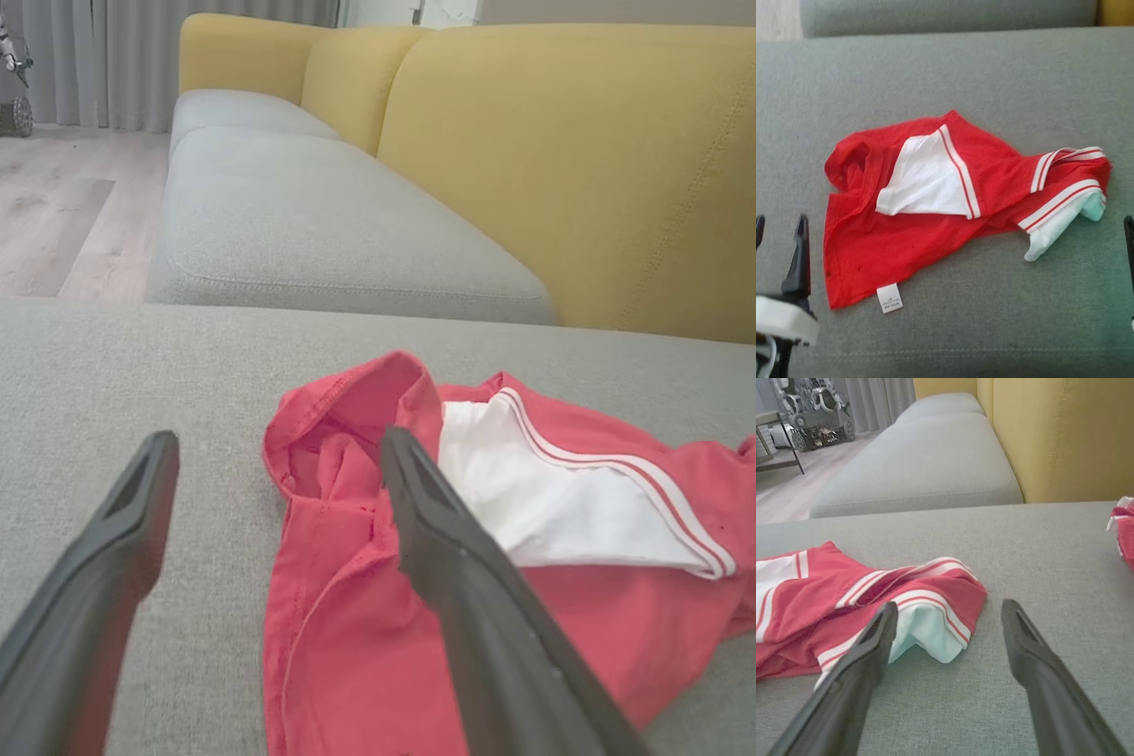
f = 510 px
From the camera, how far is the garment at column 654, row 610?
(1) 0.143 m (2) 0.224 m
2
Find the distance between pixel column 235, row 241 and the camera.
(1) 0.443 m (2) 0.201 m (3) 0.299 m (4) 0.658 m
4
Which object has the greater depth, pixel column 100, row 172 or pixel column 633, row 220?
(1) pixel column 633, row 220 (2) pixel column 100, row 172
2
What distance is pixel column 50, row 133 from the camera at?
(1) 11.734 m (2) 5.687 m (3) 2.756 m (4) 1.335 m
3
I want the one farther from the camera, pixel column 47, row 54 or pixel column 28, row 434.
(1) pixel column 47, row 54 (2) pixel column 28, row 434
1
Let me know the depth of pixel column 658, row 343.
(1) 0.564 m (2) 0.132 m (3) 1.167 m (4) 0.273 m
1
